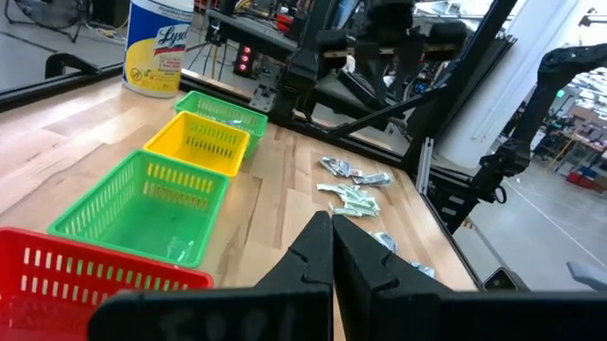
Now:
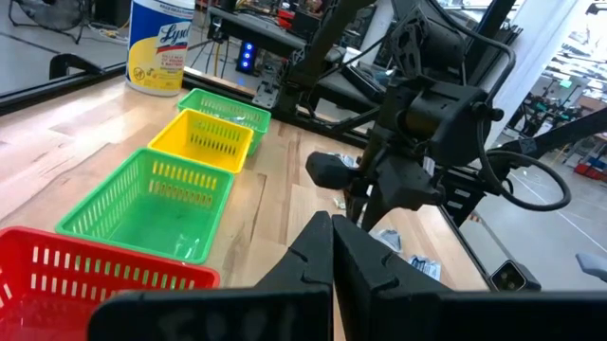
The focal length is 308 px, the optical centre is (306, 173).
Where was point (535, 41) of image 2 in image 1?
[529, 51]
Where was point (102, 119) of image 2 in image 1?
[98, 120]
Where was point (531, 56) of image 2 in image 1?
[525, 65]
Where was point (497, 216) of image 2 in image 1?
[490, 223]
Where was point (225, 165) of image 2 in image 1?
[221, 168]
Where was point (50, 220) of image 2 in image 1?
[43, 221]
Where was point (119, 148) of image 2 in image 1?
[114, 149]
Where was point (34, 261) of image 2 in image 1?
[25, 263]
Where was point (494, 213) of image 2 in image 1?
[488, 220]
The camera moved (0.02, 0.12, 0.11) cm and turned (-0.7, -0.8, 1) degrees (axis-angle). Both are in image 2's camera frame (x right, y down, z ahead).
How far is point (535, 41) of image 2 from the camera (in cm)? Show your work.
In image 1: (529, 51)
Lens distortion: small
Corrected for the turn = (529, 51) rotated by (0.7, 0.8, -1) degrees = (535, 41)
Parallax in x = 535 - 535 = 0 px, too small to triangulate
Depth ≈ 330.1 cm
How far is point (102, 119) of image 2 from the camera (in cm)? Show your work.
In image 1: (98, 120)
Lens distortion: small
Corrected for the turn = (98, 120) rotated by (0.7, 0.8, -1) degrees = (103, 120)
Parallax in x = 103 - 102 = 1 px, too small to triangulate
Depth ≈ 48.2 cm
